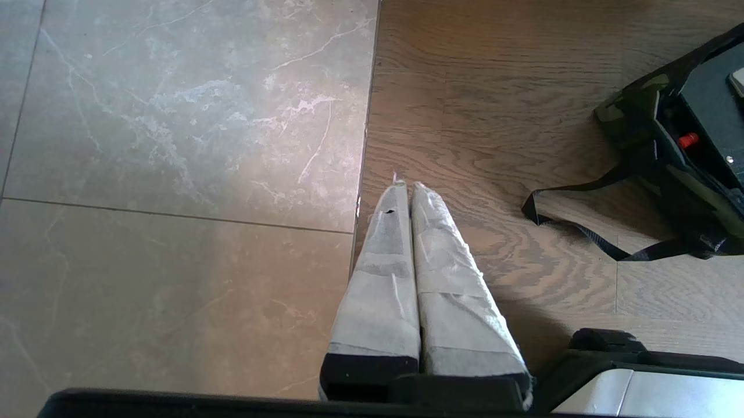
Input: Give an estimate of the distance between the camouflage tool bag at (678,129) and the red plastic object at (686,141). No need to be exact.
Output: 2 cm
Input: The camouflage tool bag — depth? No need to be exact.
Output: 51 cm
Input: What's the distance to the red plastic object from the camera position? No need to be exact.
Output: 50 cm
